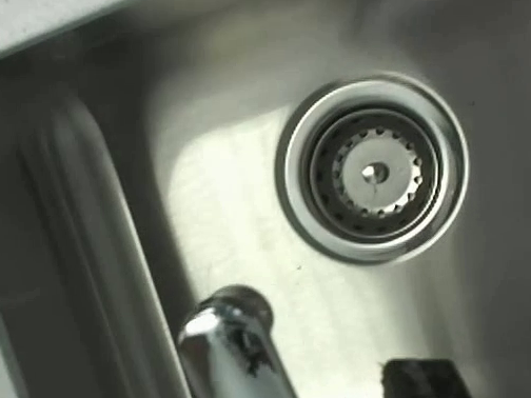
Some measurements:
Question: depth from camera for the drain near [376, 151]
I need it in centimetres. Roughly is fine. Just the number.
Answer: 50

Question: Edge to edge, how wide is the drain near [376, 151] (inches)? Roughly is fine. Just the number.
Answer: 5

